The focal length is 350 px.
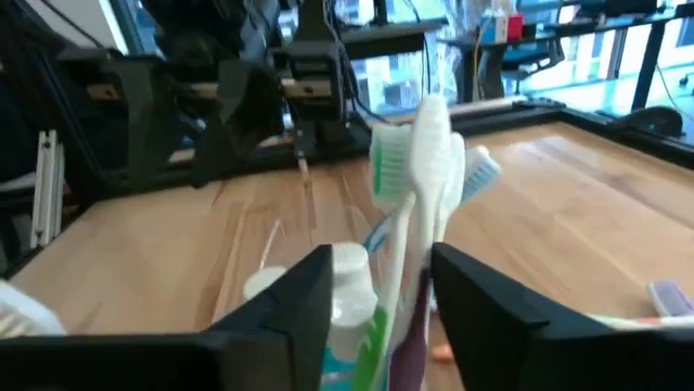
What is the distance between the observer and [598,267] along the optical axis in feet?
0.871

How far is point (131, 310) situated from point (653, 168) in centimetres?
54.5

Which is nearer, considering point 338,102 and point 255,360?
point 255,360

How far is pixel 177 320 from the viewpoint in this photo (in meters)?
0.273

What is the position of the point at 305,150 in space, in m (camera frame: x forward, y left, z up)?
(0.524, 0.074, 0.067)

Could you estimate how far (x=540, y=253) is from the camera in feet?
0.945

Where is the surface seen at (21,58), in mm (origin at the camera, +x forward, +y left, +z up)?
(412, 397, 163)

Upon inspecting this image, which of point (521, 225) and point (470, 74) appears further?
point (470, 74)

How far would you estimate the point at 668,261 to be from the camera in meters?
0.261

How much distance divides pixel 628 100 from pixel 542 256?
3662 mm

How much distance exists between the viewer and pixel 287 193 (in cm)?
45.2

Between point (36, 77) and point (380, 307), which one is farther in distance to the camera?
point (36, 77)

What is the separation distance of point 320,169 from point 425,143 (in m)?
0.411

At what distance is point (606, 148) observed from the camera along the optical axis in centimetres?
44.7

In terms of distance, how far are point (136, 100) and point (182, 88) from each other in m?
0.032

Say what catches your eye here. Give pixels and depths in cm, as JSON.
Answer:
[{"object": "white toothbrush", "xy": [426, 186], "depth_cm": 10.2}]

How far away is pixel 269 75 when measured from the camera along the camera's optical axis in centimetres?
22.1

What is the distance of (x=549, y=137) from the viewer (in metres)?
0.504
